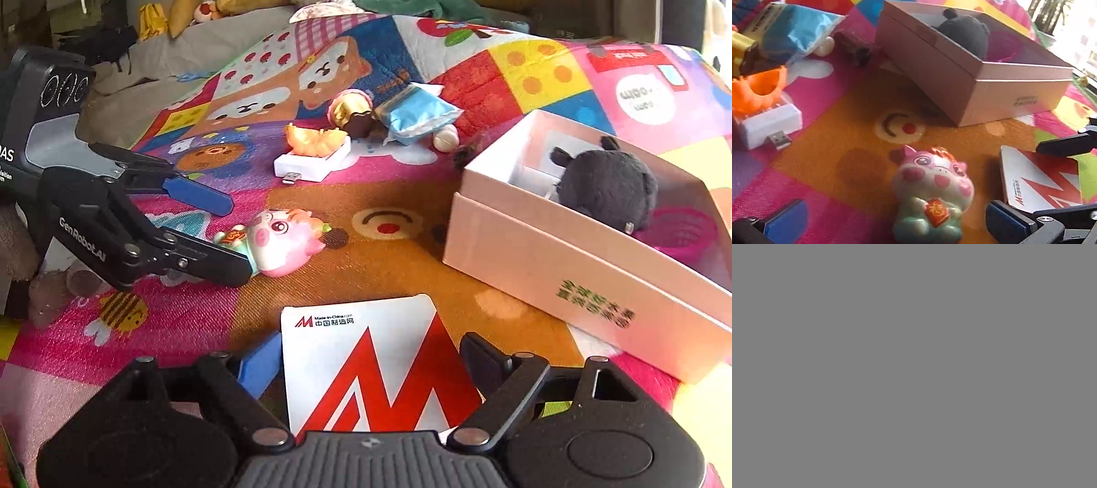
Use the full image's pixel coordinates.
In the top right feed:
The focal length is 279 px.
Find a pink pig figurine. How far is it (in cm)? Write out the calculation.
Pixel: (930, 198)
Edge pixels: (897, 199), (974, 196)
Span in the image = √((974 - 897)² + (199 - 196)²) = 77 px
Real span ≈ 4.4 cm
Distance = focal length × real span / span in the image = 279 × 4.4 / 77 = 15.9 cm
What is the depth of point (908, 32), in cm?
30.8
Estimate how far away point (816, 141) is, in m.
0.209
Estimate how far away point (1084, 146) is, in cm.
21.2
